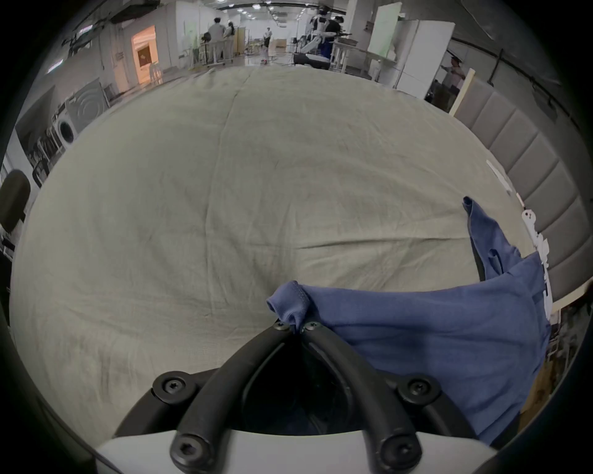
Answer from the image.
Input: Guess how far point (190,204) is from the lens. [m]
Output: 0.140 m
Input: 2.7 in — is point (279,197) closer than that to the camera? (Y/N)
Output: N
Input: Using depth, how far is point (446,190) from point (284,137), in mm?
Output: 216 mm
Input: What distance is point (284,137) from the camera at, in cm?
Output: 16.7 cm
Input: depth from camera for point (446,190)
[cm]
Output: 17.3 cm
